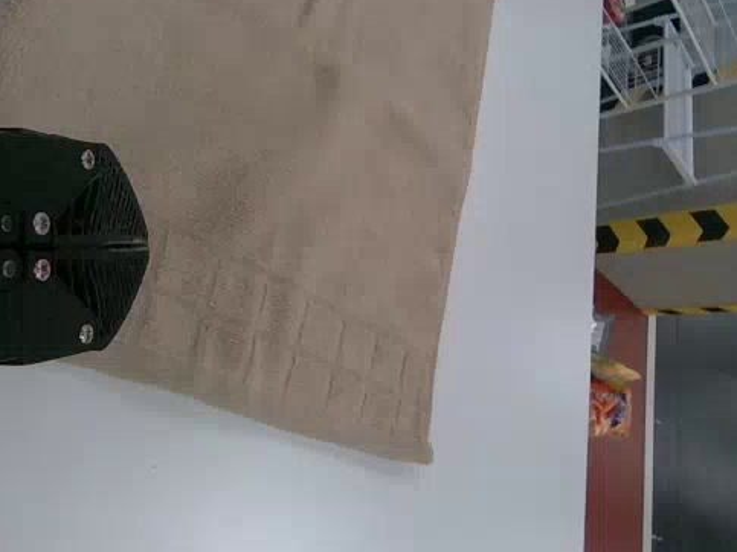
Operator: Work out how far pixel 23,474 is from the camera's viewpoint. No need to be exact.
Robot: 9 inches
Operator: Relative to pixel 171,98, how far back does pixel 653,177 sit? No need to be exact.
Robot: 80 inches
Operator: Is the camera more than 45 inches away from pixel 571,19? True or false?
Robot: false
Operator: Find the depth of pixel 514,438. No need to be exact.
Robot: 19 inches
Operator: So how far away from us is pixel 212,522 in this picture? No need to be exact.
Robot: 11 inches
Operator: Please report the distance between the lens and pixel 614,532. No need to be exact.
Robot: 97 inches
